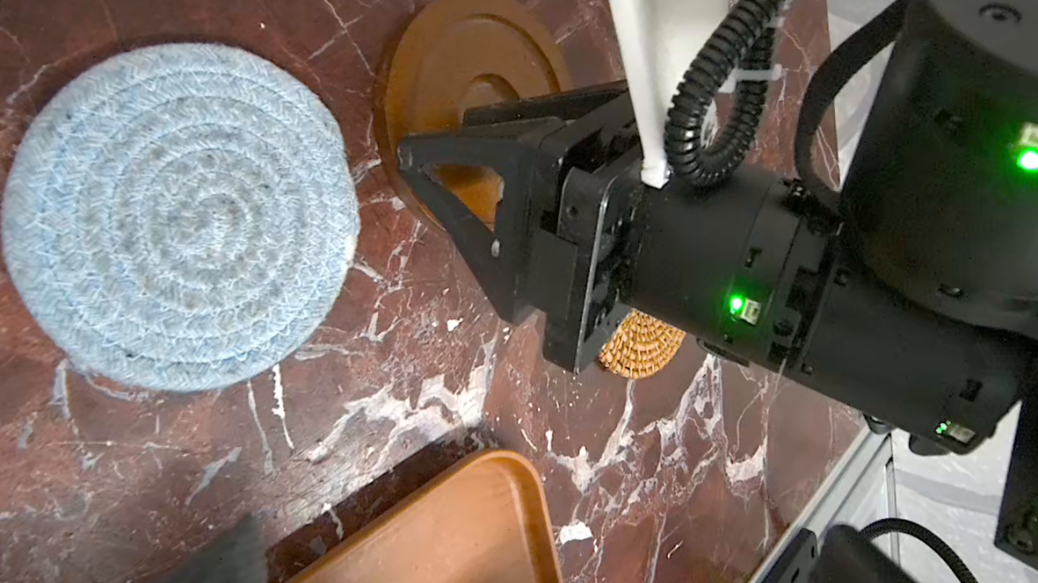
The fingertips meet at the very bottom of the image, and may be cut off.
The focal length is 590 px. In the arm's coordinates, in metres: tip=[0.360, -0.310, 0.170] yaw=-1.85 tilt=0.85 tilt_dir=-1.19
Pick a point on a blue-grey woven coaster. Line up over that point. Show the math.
Blue-grey woven coaster: pixel (179, 212)
Spot straight below the gripper: (237, 385)
Error right in the picture ≈ -0.018 m
Error up in the picture ≈ 0.055 m
Picture right, in the arm's axes = (cos(yaw), sin(yaw)) = (cos(-1.85), sin(-1.85)) = (-0.276, -0.961)
Picture up, in the arm's axes = (-sin(yaw), cos(yaw)) = (0.961, -0.276)
Move = error right × picture right + error up × picture up = -0.018 × (-0.276, -0.961) + 0.055 × (0.961, -0.276) = (0.058, 0.002) m
Target = tip + move = (0.360, -0.310) + (0.058, 0.002) = (0.418, -0.308) m
Length of the move = √(0.058² + 0.002²) = 0.058 m
Lined up before moving (within 0.02 m)? 0.058 ≥ 0.02, so no
